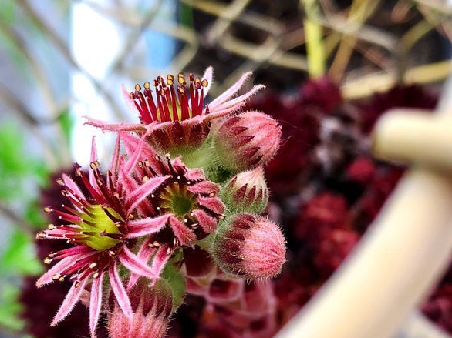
What does the flower cluster seen at (166, 212) measure across?
4.4 centimetres

Length of the pink flower seen at (99, 235) (longest side)?
3.0 centimetres

Depth of the pink flower seen at (99, 235) from the viewer?
15.6 centimetres

In this picture, how far from the camera is the flower cluster seen at (166, 212)?
15.4 centimetres

